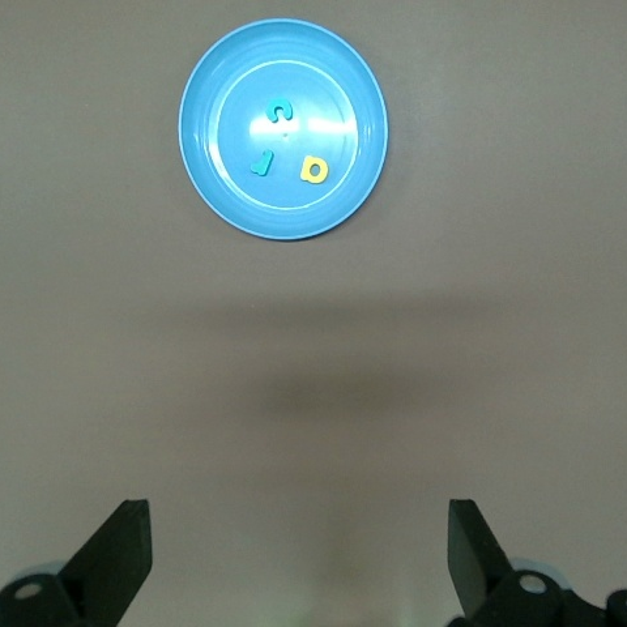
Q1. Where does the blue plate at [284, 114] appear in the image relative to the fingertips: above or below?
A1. Above

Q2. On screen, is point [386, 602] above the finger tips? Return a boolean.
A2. False

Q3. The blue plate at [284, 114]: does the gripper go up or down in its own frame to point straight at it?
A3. Up

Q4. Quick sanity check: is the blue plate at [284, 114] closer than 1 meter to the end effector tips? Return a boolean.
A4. True

